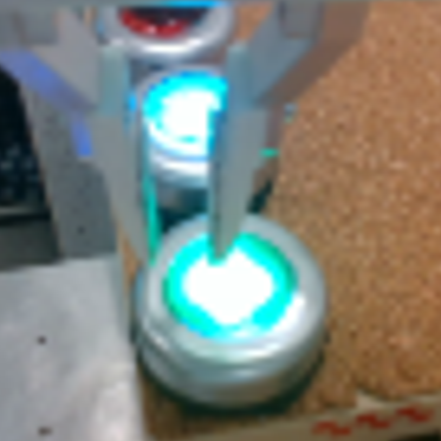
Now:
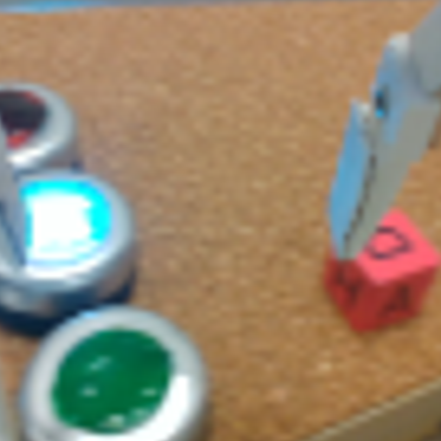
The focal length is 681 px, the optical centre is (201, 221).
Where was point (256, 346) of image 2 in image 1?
[388, 285]
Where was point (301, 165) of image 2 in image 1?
out of view
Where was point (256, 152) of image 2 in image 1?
[425, 80]
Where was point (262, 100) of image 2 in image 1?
out of view
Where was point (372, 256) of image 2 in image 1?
out of view
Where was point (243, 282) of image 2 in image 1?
[385, 216]
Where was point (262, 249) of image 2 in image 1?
[414, 185]
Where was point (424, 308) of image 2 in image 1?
out of view
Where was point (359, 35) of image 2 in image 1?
out of view
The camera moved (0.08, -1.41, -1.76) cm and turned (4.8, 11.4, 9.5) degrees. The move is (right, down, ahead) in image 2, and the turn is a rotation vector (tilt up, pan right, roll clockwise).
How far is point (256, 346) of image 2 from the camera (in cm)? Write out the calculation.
In image 1: (388, 285)
Lens distortion: small
Without the rotation = (388, 285) rotated by (-4.8, -11.4, -9.5) degrees = (262, 320)
Parallax in y = 320 − 346 = -26 px
Pixels from centre = 320 − 221 = 99 px
Depth = (focal length × move down − pixels from centre × move ahead) ÷ parallax = (681 × (-1.41) − 99 × (-1.76)) ÷ (-26) = (-960.21 − (-174.24)) ÷ (-26) = -785.97 ÷ (-26) = 30.2 cm
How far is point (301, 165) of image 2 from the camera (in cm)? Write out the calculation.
In image 1: out of view, so can't triangulate
Estimated depth ≈ 37.7 cm
